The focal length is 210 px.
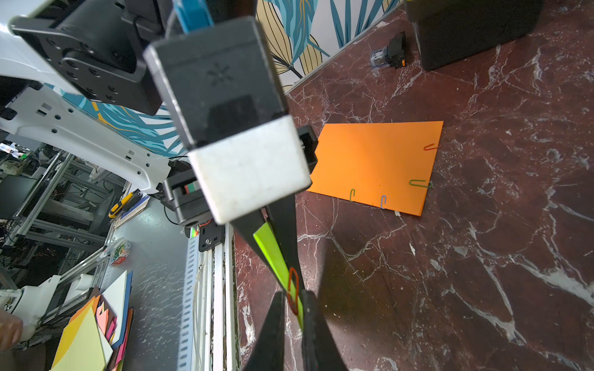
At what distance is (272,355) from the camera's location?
61 mm

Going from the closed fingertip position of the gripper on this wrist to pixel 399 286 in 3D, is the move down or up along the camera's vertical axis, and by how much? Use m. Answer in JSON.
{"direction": "down", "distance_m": 0.071}

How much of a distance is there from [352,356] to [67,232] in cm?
248.9

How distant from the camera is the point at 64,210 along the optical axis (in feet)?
6.21

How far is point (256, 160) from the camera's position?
6.5 cm

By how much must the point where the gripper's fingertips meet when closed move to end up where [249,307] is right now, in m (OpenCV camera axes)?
(-0.072, 0.148, 0.261)

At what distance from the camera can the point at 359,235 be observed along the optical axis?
12.34 inches

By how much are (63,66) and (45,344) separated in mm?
989

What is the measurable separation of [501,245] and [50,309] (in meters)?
1.22

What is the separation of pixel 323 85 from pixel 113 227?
0.88 m

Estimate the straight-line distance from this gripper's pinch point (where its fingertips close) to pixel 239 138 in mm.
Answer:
73

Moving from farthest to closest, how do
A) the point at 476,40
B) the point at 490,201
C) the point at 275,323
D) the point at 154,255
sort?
1. the point at 154,255
2. the point at 476,40
3. the point at 490,201
4. the point at 275,323

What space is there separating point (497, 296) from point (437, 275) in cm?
5.2

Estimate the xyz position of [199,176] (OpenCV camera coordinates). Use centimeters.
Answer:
(-2.8, -0.2, 6.3)

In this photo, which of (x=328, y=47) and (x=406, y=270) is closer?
(x=406, y=270)

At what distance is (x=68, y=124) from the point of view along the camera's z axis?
0.956 ft

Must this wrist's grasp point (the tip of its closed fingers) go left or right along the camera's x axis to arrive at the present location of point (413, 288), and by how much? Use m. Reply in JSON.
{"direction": "right", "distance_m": 0.147}

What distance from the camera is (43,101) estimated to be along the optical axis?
27.5 cm

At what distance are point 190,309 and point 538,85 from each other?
0.66 meters

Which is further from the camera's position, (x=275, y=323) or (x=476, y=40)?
(x=476, y=40)

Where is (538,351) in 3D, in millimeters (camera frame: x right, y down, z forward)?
(222, 141, 187)

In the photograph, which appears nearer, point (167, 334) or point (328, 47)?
point (167, 334)

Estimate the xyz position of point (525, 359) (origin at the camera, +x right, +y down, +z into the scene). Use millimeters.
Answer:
(212, 150, 189)

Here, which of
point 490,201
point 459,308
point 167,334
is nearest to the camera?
point 459,308

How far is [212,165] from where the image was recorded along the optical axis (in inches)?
2.47

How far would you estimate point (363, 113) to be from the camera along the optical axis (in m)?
0.41

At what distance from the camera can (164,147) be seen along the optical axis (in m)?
0.73
